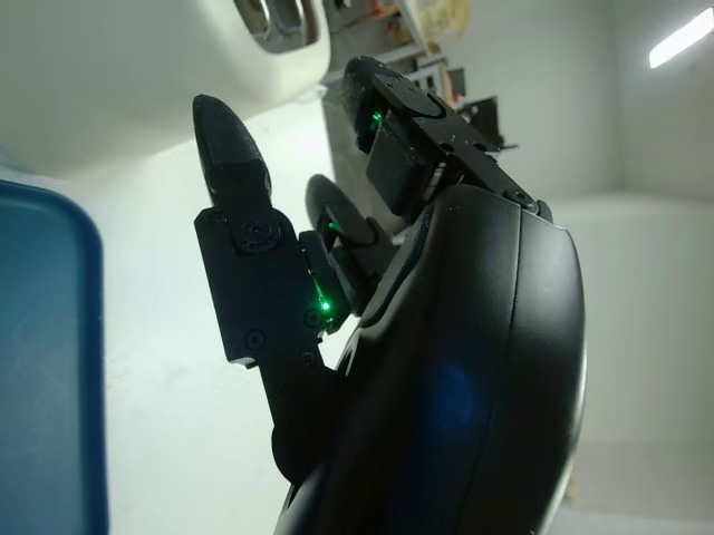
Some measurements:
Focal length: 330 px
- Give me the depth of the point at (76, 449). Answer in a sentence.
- Looking through the camera, the point at (76, 449) is about 19.6 cm away.
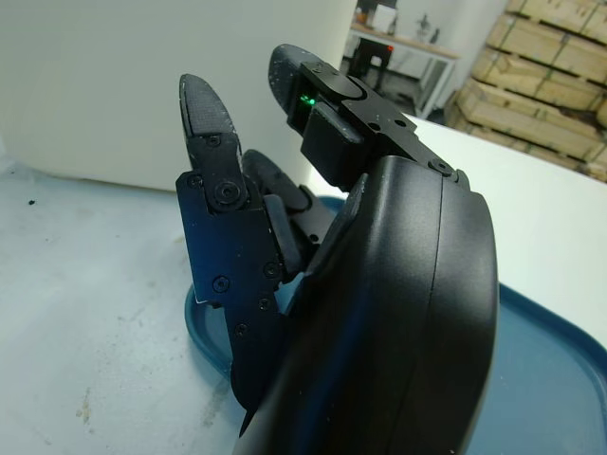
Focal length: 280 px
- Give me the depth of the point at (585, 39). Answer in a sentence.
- Looking through the camera, the point at (585, 39) is about 221.1 cm away.
